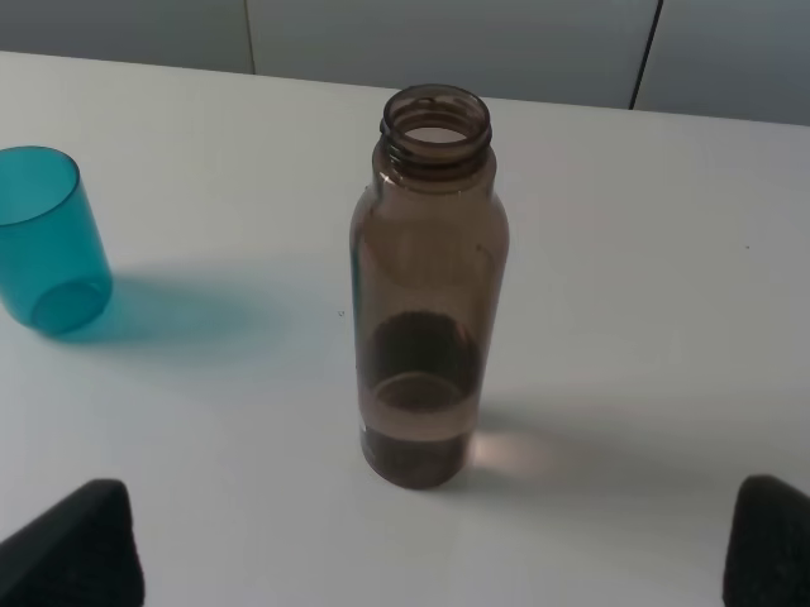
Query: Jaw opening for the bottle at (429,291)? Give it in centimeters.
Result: 6.1 centimeters
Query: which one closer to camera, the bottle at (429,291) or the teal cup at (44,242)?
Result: the bottle
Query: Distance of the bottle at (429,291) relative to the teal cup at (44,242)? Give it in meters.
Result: 0.240 meters
